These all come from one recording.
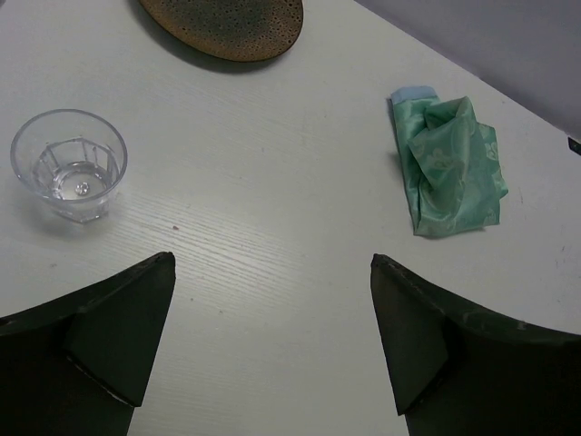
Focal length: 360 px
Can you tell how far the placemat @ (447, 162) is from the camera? 49.8 cm.
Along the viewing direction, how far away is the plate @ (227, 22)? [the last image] 48.8 cm.
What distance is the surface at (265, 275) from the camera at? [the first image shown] 41.7 cm.
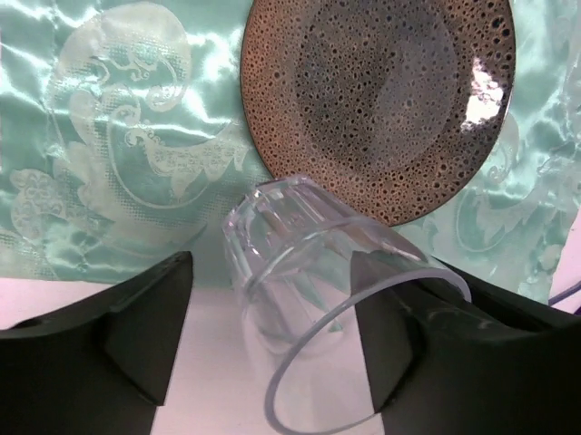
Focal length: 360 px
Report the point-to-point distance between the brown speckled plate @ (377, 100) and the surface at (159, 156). 18.4 cm.
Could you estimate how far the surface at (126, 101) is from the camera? 25.5 cm.
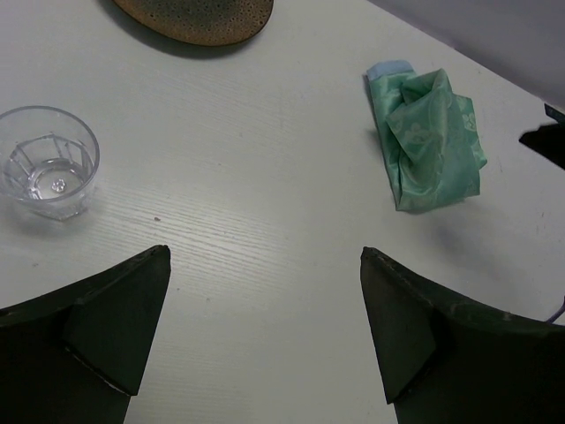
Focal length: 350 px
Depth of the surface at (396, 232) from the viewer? 50.1 cm.
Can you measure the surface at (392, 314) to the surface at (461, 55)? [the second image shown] 30.1 cm.
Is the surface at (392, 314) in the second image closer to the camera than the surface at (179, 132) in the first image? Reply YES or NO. YES.
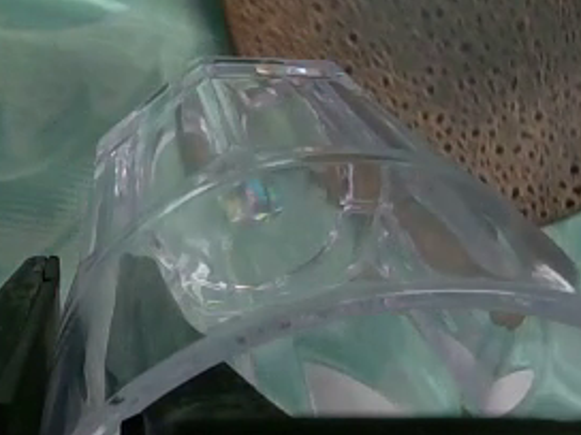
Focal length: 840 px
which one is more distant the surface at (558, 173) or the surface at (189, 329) The surface at (558, 173).
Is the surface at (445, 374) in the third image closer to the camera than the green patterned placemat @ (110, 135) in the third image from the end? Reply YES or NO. YES.
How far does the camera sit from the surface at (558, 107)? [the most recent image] 34.2 cm.
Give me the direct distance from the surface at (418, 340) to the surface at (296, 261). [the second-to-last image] 34.4 cm.
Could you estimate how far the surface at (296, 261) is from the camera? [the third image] 43.0 cm.
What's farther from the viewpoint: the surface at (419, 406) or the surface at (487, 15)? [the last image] The surface at (487, 15).
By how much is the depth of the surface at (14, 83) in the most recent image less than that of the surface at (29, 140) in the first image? 5.0 cm.
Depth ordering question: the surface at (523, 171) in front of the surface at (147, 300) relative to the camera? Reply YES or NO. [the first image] NO.
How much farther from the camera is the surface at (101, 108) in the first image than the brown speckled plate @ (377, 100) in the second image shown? 9.4 cm.
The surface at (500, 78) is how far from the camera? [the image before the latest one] 72.5 cm.
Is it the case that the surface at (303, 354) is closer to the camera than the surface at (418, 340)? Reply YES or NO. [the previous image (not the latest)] NO.
